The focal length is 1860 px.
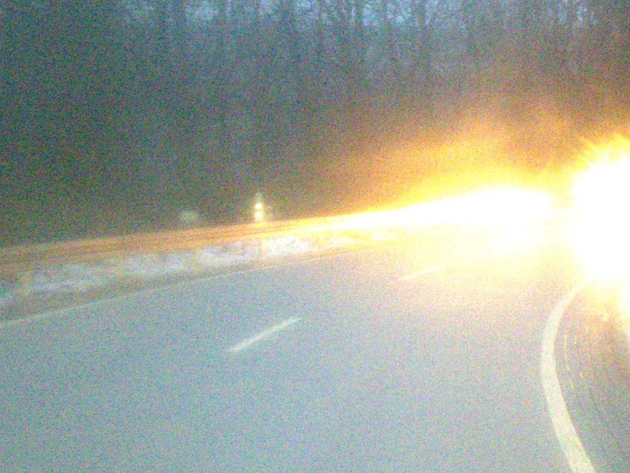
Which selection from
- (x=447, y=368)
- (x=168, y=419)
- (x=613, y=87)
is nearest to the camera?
(x=168, y=419)

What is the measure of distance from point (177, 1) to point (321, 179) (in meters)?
12.3

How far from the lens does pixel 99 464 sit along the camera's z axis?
10125 mm

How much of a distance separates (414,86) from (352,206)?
1183 centimetres

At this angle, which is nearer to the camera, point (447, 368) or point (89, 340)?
point (447, 368)

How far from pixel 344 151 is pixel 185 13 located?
24.4 ft

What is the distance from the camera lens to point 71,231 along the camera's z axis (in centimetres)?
3216

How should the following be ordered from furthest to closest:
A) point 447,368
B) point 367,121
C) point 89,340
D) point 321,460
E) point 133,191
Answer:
point 367,121, point 133,191, point 89,340, point 447,368, point 321,460

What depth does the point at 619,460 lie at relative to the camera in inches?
422

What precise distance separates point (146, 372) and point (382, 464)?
5.01 meters

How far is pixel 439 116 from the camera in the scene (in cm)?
6053

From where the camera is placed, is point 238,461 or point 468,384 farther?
point 468,384

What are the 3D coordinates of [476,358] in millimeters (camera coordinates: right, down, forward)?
(1410, 1055, 16225)

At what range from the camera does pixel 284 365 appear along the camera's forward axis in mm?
16085

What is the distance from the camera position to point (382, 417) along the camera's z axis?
12497mm

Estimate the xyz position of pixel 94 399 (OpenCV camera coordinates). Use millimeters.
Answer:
(-1562, 1145, 13234)

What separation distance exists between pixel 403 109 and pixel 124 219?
72.6 feet

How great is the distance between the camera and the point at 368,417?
12.6m

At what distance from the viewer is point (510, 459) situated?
35.2ft

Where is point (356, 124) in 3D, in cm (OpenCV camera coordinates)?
(126, -338, 5671)

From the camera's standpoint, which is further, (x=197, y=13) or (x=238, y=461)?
(x=197, y=13)

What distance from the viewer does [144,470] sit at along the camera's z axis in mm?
9935

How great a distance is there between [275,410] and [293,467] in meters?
2.43
